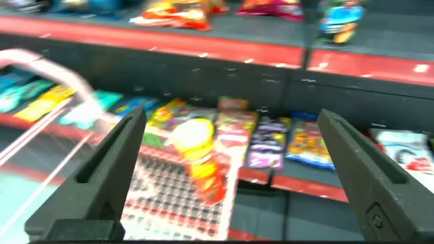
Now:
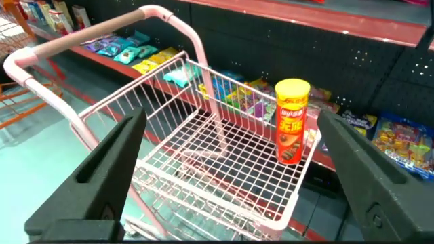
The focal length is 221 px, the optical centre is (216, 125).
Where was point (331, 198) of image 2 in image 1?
[270, 197]
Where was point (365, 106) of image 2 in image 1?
[277, 108]
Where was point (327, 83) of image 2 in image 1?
[241, 93]
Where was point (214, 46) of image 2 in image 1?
[118, 72]
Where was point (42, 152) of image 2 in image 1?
out of view
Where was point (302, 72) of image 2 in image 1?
[215, 86]
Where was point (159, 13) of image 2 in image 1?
[17, 60]
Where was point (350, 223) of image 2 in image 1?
[294, 217]
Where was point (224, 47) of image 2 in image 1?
[129, 71]
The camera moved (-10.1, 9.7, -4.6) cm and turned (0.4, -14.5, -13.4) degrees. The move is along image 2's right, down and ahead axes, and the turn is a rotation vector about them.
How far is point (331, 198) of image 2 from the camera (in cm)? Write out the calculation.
In image 1: (270, 197)
Lens distortion: small
Corrected for the turn = (270, 197) rotated by (-0.4, 14.5, 13.4) degrees = (313, 224)
Parallax in y = 224 - 198 = 26 px
Pixels from centre = 224 - 125 = 99 px
Depth = (focal length × move down - pixels from centre × move ahead) / parallax = (221 × 9.7 - 99 × (-4.6)) / 26 = (2143.7 - (-455.4)) / 26 = 2599.1 / 26 = 100.0 cm
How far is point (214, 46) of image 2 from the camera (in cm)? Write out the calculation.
In image 1: (118, 72)
Lens distortion: small
Corrected for the turn = (118, 72) rotated by (-0.4, 14.5, 13.4) degrees = (192, 64)
Parallax in x = 192 - 214 = -22 px
Pixels from centre = 192 - 216 = -24 px
Depth = (focal length × move right - pixels from centre × move ahead) / parallax = (221 × (-10.1) - (-24) × (-4.6)) / (-22) = (-2232.1 - 110.4) / (-22) = -2342.5 / (-22) = 106.5 cm
